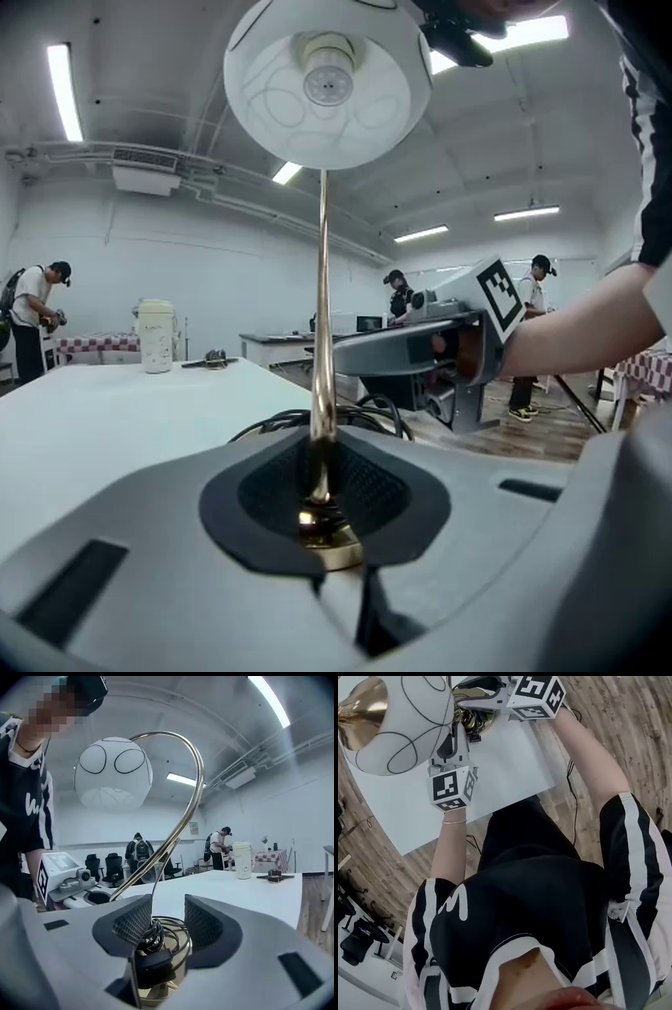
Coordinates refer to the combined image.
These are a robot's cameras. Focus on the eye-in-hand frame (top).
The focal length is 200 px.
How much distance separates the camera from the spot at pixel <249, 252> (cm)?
320.6 centimetres
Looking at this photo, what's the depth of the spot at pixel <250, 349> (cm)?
337.9 centimetres
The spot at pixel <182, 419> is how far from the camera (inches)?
8.6 inches
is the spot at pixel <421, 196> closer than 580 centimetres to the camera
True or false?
True
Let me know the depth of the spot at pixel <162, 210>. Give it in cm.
208.1 centimetres
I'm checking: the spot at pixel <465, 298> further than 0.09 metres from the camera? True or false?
True
